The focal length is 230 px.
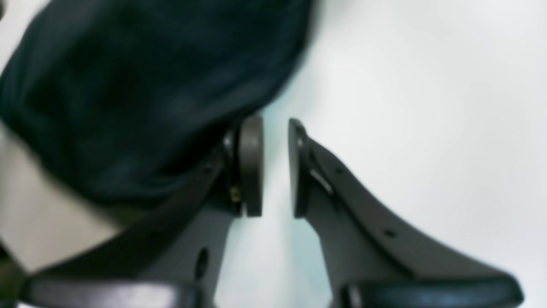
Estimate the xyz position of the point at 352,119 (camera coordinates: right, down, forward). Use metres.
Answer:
(0.050, -0.022, 0.149)

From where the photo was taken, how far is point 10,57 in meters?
0.183

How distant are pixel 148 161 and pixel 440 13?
0.209 metres

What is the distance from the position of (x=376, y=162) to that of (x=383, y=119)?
1.08 inches

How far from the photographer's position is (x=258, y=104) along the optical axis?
0.155 metres

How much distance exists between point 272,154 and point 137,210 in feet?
0.314

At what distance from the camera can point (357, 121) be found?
149 millimetres

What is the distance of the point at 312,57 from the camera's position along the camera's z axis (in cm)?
15.7

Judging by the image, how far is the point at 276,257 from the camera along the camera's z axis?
14.5 centimetres

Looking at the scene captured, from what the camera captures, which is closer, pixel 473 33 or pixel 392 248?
pixel 392 248

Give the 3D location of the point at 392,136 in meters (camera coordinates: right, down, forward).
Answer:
(0.074, -0.011, 0.145)

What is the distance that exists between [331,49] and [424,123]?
75 millimetres

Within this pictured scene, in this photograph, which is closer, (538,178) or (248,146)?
(248,146)

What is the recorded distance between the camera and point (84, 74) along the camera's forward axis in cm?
16.6

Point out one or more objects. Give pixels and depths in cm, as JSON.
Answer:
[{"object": "T-shirt", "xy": [141, 77], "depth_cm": 16.2}]

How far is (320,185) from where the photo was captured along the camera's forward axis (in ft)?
0.266

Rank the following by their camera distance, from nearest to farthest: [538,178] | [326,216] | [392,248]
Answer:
1. [392,248]
2. [326,216]
3. [538,178]

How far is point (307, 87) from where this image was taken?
155 millimetres
